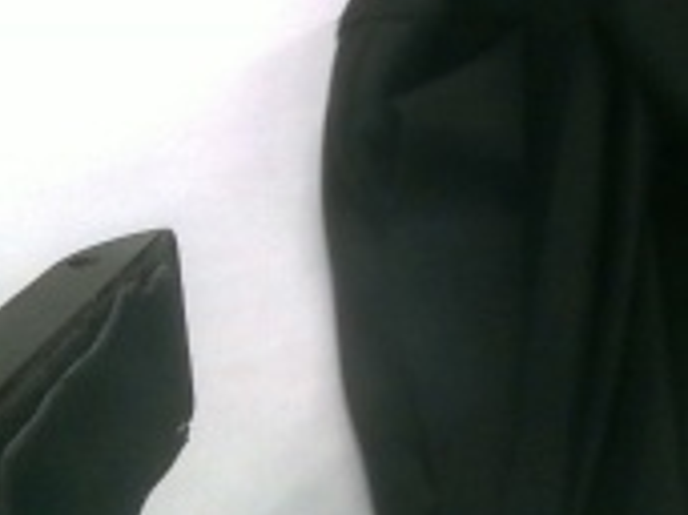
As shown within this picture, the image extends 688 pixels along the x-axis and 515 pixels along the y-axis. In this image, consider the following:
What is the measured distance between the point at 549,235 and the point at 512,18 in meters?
0.05

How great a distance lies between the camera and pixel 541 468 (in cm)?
13.6

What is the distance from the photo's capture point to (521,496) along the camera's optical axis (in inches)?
5.31

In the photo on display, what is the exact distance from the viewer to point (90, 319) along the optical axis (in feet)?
0.27

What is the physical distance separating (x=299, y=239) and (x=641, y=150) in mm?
68

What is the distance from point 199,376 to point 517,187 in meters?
0.07

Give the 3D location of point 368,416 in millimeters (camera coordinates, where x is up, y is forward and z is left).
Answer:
(-27, 149, -5)

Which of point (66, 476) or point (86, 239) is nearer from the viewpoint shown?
point (66, 476)

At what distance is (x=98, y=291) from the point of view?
0.280ft

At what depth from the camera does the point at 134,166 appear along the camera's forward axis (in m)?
0.18

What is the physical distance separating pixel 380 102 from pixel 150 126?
0.176 ft

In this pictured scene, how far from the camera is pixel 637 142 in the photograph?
0.15 meters

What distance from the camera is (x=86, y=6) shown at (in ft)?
0.67

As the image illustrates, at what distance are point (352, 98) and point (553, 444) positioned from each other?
0.07 meters

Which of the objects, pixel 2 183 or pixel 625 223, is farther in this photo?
pixel 2 183

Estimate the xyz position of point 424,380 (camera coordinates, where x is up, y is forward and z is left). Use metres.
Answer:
(-0.021, 0.147, -0.014)

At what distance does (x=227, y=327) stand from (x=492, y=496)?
57 mm

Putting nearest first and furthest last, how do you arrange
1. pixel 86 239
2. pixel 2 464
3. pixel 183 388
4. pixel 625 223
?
1. pixel 2 464
2. pixel 183 388
3. pixel 625 223
4. pixel 86 239

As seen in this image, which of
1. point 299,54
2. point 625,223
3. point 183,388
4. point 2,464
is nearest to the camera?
point 2,464

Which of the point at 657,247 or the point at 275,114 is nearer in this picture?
the point at 657,247

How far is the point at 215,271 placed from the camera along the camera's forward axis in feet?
0.56

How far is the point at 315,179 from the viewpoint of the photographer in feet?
0.59

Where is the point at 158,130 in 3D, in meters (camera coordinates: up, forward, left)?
(0.027, 0.187, 0.038)
